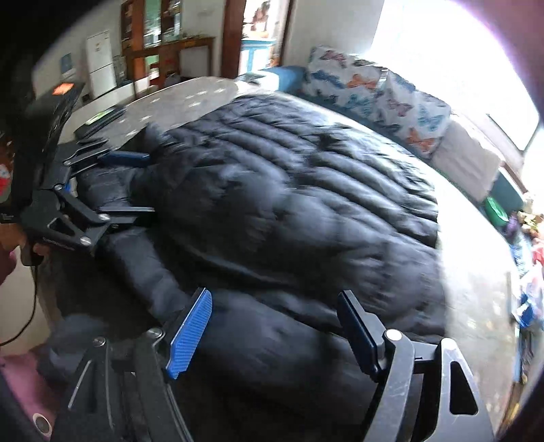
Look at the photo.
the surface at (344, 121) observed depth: 37.3 centimetres.
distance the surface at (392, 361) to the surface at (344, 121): 43.7 centimetres.
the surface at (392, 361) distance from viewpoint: 5.4 centimetres.
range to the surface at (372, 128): 104.2 centimetres.
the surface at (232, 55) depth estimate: 144.7 centimetres.
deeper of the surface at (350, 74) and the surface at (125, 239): The surface at (350, 74).
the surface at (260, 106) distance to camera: 32.9 centimetres.
